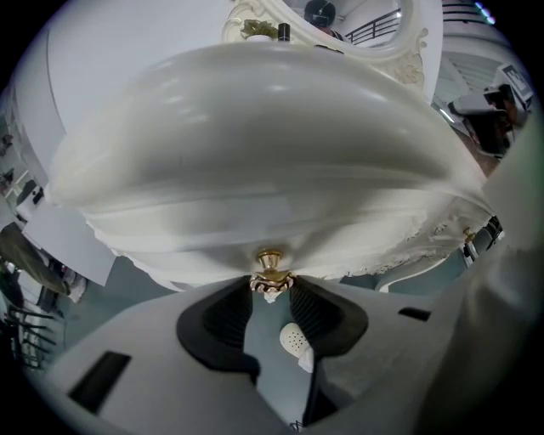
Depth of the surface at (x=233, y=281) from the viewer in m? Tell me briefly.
Approximately 0.082 m.
